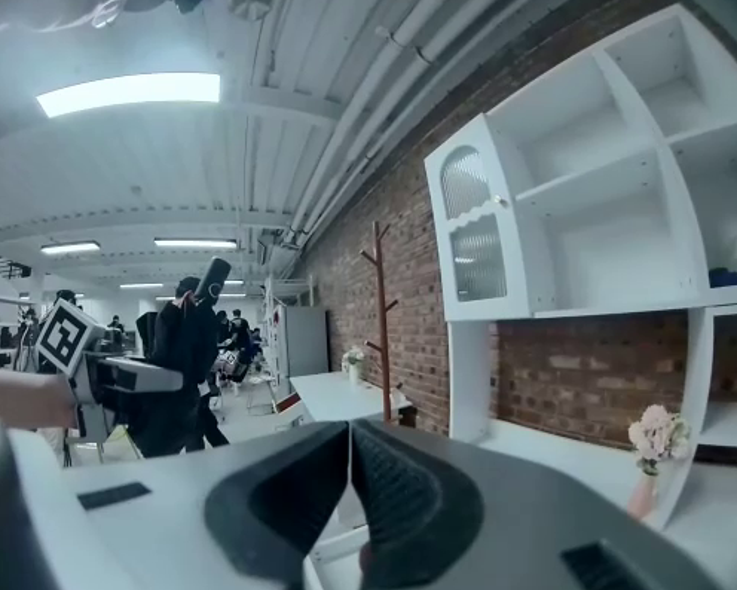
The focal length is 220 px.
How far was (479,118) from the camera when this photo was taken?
1.992ft

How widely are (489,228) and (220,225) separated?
10.849 feet

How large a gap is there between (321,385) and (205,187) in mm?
2619

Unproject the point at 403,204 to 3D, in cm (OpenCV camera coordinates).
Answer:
(24.2, -62.2, 150.0)

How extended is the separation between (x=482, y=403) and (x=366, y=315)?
125.7cm

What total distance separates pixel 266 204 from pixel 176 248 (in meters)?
2.64

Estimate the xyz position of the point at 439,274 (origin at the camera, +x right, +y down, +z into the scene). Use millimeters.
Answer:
(390, -117, 1227)

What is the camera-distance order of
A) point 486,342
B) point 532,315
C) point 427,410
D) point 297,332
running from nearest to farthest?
point 532,315
point 486,342
point 427,410
point 297,332

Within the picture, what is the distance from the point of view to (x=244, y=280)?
438.0 cm

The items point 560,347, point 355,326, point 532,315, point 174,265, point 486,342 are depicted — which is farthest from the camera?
point 174,265

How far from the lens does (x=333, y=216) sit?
2650mm

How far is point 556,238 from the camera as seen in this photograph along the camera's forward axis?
2.100ft

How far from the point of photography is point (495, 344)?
0.92 metres

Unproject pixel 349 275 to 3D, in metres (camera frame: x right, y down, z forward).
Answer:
(-0.182, -0.194, 2.235)

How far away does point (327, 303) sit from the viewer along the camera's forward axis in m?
2.83

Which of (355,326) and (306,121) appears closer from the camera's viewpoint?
(306,121)

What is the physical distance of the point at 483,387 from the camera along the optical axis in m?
0.83

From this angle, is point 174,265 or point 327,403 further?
point 174,265

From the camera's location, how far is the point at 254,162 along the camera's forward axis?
2003 millimetres

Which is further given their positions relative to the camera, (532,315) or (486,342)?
(486,342)

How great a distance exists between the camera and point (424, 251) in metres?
1.33

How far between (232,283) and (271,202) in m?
2.39

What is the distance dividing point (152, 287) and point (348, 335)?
5.22 metres
